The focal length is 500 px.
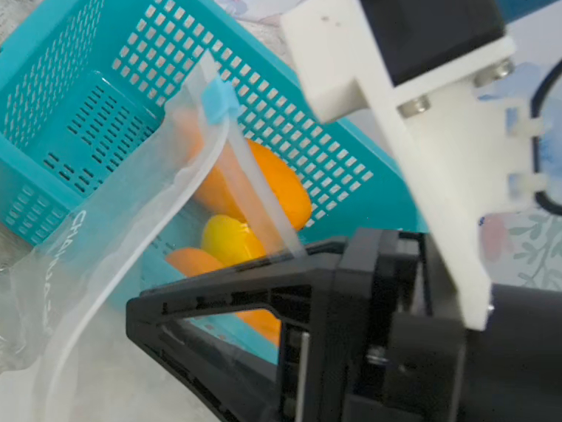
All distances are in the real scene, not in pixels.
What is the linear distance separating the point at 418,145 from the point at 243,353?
9.2 cm

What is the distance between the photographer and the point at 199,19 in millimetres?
440

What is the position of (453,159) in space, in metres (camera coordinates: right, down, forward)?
(0.042, -0.013, 0.157)

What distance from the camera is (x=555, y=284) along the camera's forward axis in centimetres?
68.7

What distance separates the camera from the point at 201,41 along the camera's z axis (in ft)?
1.467

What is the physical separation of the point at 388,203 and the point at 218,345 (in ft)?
1.155

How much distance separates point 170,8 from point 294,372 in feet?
1.202

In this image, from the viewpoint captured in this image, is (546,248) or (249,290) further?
(546,248)

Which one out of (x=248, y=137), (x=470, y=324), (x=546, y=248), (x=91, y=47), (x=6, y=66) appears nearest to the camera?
(x=470, y=324)

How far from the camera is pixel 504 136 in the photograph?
15.9 centimetres

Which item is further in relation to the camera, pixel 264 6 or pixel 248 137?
pixel 264 6

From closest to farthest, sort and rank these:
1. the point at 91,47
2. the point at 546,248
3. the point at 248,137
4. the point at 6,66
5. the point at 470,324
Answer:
the point at 470,324 → the point at 6,66 → the point at 91,47 → the point at 248,137 → the point at 546,248

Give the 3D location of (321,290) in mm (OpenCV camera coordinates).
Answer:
(10, 21, 152)

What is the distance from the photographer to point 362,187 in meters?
0.523

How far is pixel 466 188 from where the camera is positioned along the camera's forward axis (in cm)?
15.8

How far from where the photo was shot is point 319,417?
6.02 inches

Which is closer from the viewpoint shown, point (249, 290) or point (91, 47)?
point (249, 290)

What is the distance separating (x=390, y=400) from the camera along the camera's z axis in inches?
5.44

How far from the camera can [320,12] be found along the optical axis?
14.9 cm

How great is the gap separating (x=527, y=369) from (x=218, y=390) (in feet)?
0.275

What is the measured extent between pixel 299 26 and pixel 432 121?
42 mm

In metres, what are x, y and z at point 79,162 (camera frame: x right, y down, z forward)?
(-0.165, -0.039, 0.389)
